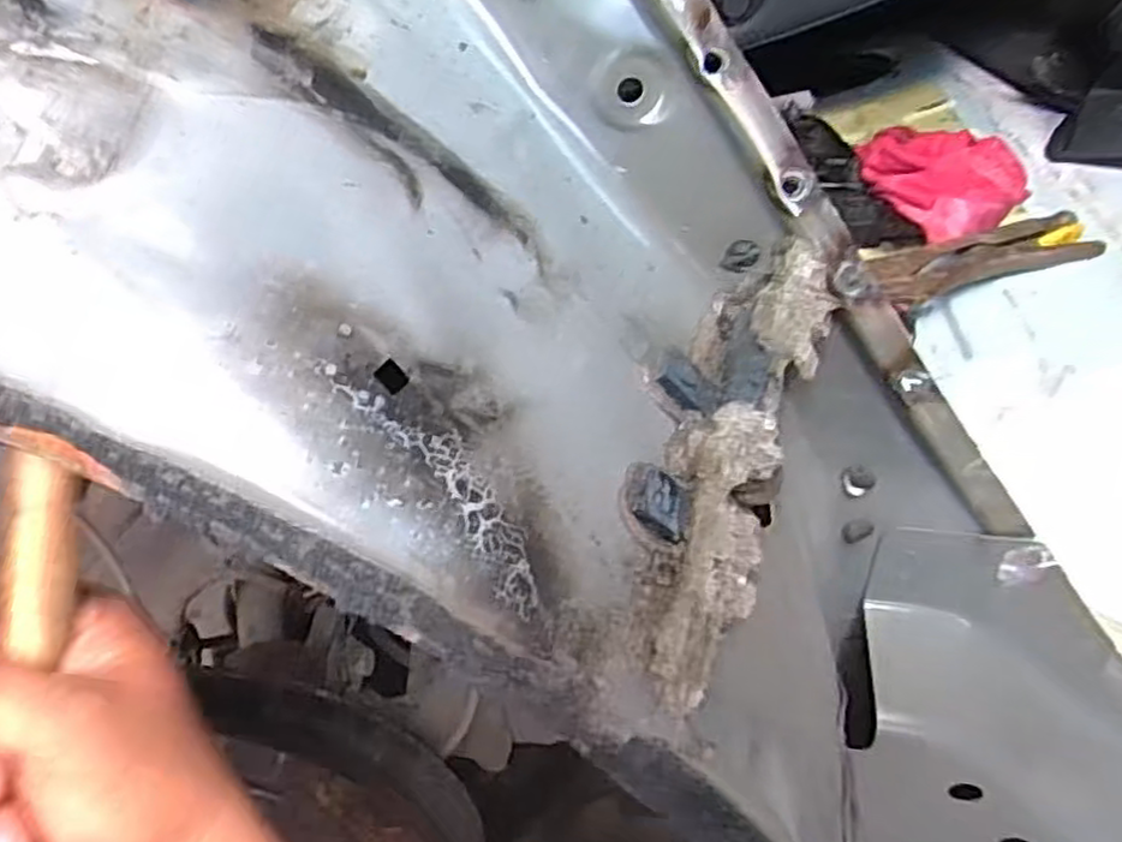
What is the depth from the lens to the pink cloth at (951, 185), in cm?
72.8
